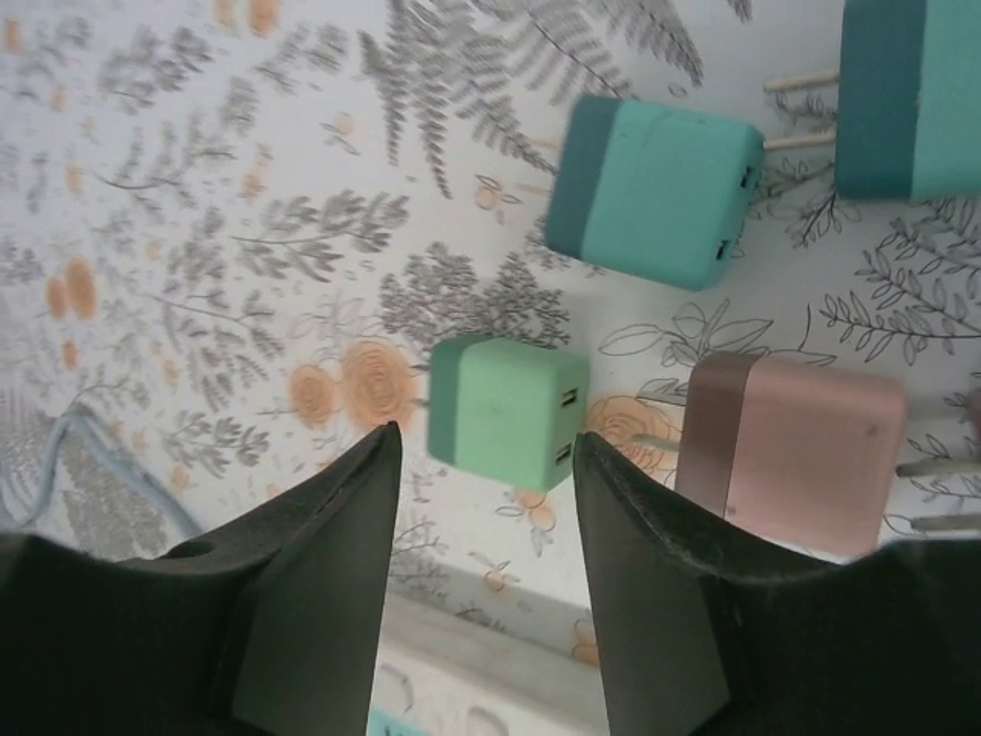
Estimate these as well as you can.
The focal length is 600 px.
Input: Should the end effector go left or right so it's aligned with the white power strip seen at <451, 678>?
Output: Left, I think.
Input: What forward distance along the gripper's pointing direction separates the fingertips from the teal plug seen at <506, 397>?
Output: Estimated 0.026 m.
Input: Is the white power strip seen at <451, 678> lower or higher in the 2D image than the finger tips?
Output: In the 2D image, the white power strip seen at <451, 678> appears lower than the finger tips.
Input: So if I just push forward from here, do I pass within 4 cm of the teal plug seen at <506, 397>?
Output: Yes.
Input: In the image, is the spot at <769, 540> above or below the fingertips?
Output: The spot at <769, 540> appears below the fingertips in the image.
